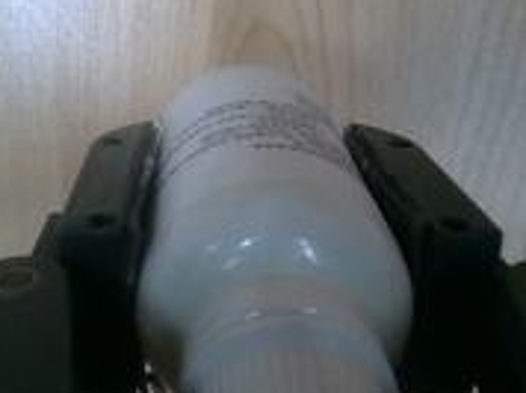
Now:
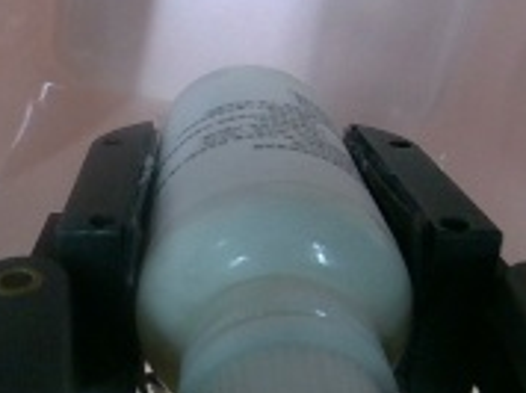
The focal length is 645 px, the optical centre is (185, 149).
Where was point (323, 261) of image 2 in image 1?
moved
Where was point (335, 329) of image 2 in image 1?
on the gripper
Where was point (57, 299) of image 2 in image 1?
on the gripper
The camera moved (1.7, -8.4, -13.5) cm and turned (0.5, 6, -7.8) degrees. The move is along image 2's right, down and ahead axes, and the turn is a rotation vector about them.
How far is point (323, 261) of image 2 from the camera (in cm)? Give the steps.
Same point in image 1: it moved, so can't triangulate
Depth by eye ≈ 7.0 cm
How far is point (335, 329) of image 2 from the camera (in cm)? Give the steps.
Same point in image 1: it moves with the camera, so can't triangulate
Depth by eye ≈ 6.3 cm
